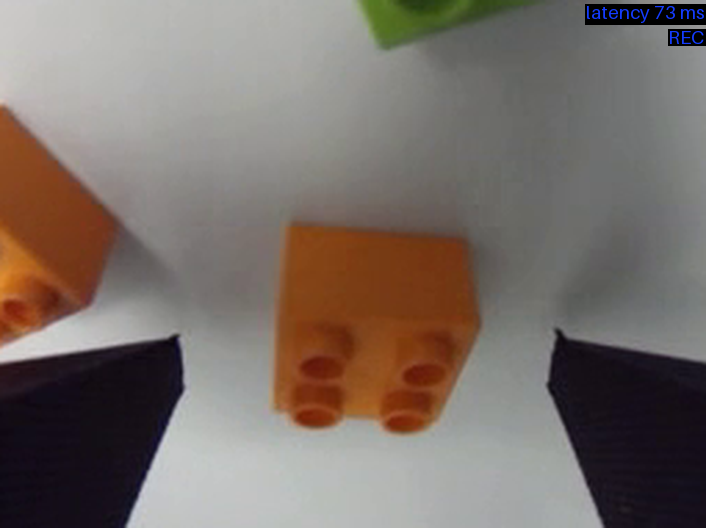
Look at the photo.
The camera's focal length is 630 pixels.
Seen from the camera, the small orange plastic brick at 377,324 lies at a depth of 0.093 m.
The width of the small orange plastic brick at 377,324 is 0.030 m.
